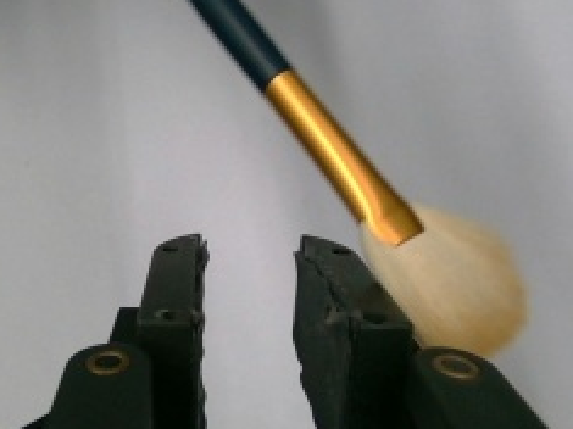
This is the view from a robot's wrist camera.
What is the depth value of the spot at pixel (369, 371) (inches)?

2.9 in.

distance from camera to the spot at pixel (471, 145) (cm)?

21.4 cm.

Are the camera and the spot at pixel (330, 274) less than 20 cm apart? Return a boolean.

True

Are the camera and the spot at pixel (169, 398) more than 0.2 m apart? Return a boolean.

False

